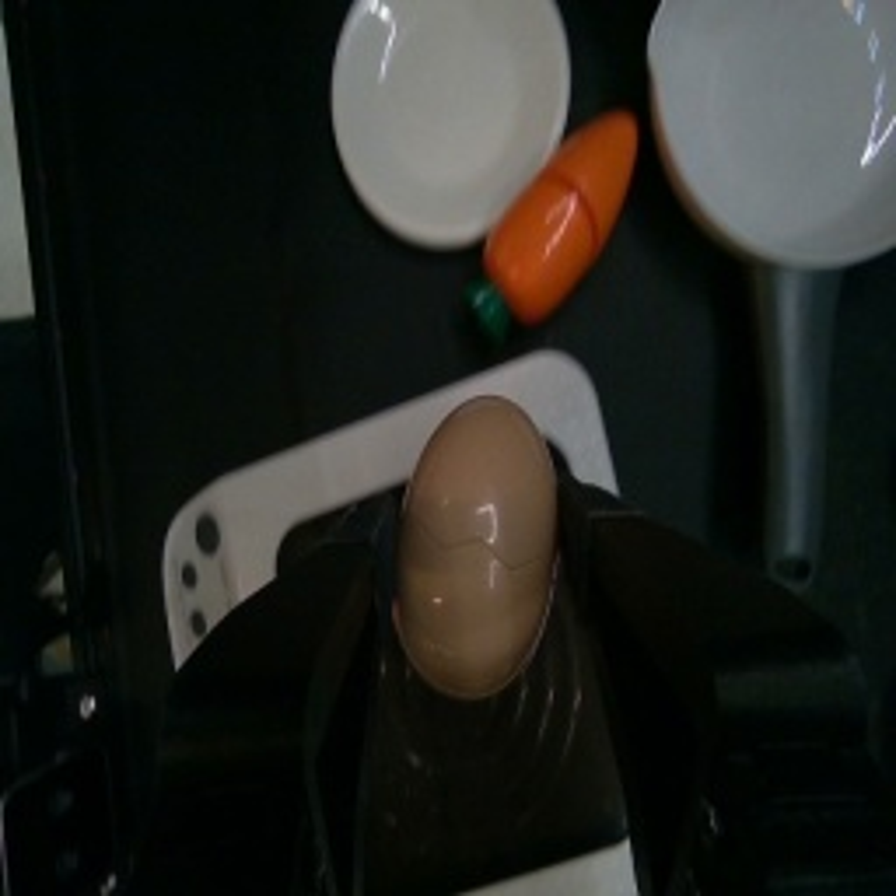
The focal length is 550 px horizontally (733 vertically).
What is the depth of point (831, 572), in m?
0.225
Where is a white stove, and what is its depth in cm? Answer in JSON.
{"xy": [334, 488], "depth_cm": 21.6}
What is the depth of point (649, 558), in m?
0.098
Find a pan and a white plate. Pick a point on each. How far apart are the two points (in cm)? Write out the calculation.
Pan: at (789, 124), depth ≈ 23.2 cm
White plate: at (449, 103), depth ≈ 24.5 cm
Difference in the image plane ≈ 14.5 cm
Depth difference = 24.5 − 23.2 = 1.3 cm
Total distance = √(difference in the image plane² + depth difference²) = √(14.5² + 1.3²) = 14.6 cm
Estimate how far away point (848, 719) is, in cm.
7.0
